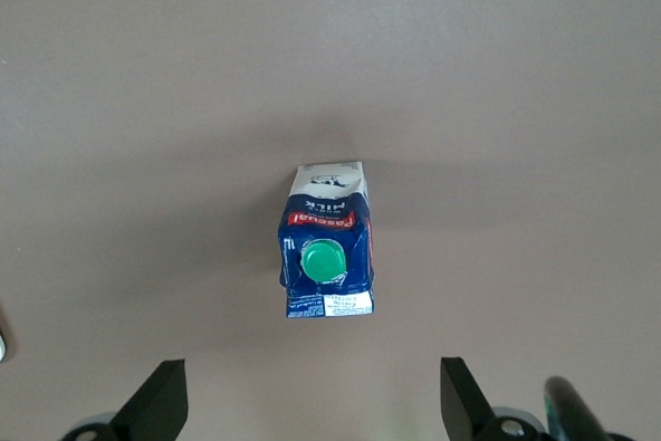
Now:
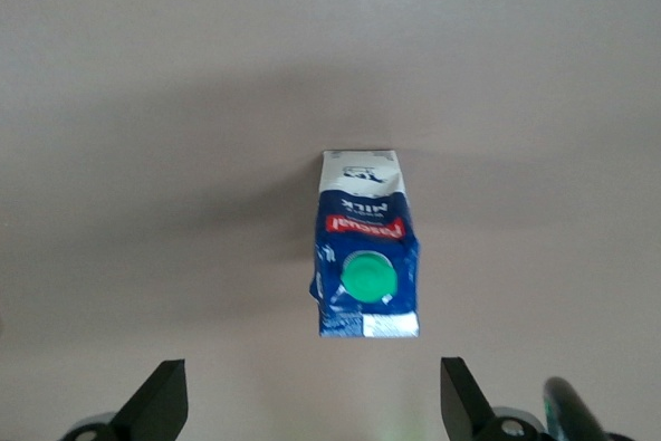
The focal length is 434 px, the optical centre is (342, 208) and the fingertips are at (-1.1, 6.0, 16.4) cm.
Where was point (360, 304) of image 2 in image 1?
[319, 286]
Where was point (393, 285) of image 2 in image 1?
[344, 266]
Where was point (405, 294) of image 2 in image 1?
[357, 273]
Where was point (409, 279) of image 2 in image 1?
[359, 261]
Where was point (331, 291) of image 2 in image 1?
[293, 276]
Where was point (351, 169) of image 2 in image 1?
[318, 177]
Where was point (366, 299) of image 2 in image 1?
[322, 280]
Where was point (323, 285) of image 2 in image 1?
[287, 272]
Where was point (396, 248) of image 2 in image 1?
[348, 235]
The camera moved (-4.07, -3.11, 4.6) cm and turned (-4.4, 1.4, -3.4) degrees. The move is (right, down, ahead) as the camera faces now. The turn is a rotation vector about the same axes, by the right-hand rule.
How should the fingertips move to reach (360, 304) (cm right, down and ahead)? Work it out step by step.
Same point in image 1: (319, 286)
Lens distortion: small
Without the rotation = (319, 286) rotated by (4.4, -1.4, 3.4) degrees = (305, 250)
Disparity in x = 305 − 360 = -55 px
Pixels from centre = 305 − 342 = -37 px
Depth = (focal length × move right − pixels from centre × move ahead) / disparity = (434 × (-4.07) − (-37) × 4.6) / (-55) = (-1766.38 − (-170.2)) / (-55) = -1596.18 / (-55) = 29.0 cm
Right of the camera = (x − centre x) × depth / focal length = (360 − 342) × 29.0 / 434 = 1.2 cm
Down from the camera = (y − centre y) × depth / focal length = (304 − 208) × 29.0 / 434 = 6.4 cm
From the fingertips = (right, down, depth) − fingertips = (1.2, 6.4, 29.0) − (-1.1, 6.0, 16.4) = (2.3, 0.4, 12.6) cm
Between the fingers? no
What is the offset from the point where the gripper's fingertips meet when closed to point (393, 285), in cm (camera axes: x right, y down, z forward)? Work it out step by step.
Same point in image 1: (344, 266)
Lens distortion: small
Without the rotation = (344, 266) rotated by (4.4, -1.4, 3.4) degrees = (331, 232)
Disparity in x = 331 − 393 = -62 px
Pixels from centre = 331 − 342 = -11 px
Depth = (focal length × move right − pixels from centre × move ahead) / disparity = (434 × (-4.07) − (-11) × 4.6) / (-62) = (-1766.38 − (-50.6)) / (-62) = -1715.78 / (-62) = 27.7 cm
Right of the camera = (x − centre x) × depth / focal length = (393 − 342) × 27.7 / 434 = 3.3 cm
Down from the camera = (y − centre y) × depth / focal length = (285 − 208) × 27.7 / 434 = 4.9 cm
From the fingertips = (right, down, depth) − fingertips = (3.3, 4.9, 27.7) − (-1.1, 6.0, 16.4) = (4.4, -1.1, 11.3) cm
Between the fingers? no
